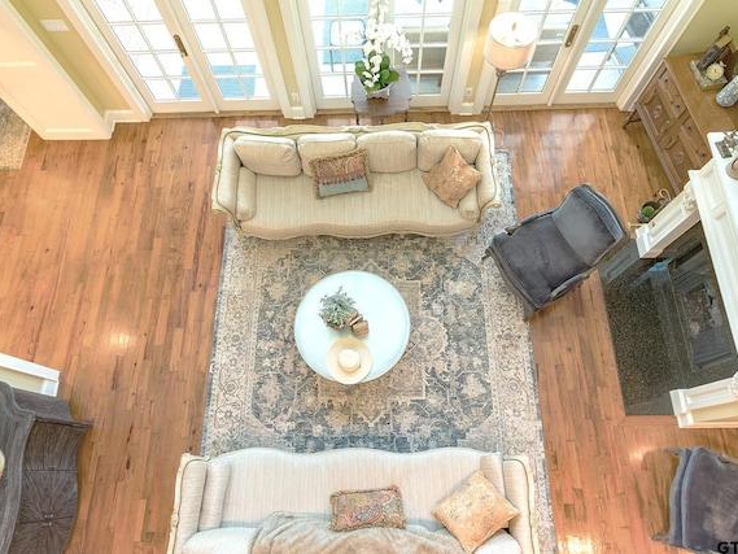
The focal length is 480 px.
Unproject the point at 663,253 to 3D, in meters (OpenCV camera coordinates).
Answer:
(2.53, -0.20, 4.09)

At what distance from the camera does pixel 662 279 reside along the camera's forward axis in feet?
13.3

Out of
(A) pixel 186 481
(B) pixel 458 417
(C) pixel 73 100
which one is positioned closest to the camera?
(A) pixel 186 481

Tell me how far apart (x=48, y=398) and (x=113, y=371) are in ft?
1.60

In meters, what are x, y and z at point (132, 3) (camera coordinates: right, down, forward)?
(-1.96, -2.28, 3.95)

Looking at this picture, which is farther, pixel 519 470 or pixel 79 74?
pixel 79 74

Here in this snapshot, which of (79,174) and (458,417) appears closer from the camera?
(458,417)

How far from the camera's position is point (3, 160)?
15.7ft

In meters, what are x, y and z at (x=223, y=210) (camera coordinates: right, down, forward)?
(-1.15, -0.52, 3.75)

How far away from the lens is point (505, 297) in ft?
13.3

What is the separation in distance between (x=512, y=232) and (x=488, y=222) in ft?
1.93

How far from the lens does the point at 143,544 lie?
3.46 metres

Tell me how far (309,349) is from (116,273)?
2.13 metres

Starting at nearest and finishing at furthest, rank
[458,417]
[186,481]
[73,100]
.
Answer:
[186,481]
[458,417]
[73,100]

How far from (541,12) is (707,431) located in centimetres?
359

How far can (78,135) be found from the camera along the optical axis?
4.85m

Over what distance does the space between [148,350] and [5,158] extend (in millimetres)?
2682

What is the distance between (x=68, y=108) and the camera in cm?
455

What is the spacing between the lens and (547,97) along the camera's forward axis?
4823mm

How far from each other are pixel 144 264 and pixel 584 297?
3.90 metres

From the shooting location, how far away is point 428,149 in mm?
3792

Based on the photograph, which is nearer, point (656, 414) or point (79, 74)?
point (656, 414)

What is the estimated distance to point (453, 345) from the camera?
3.89 m
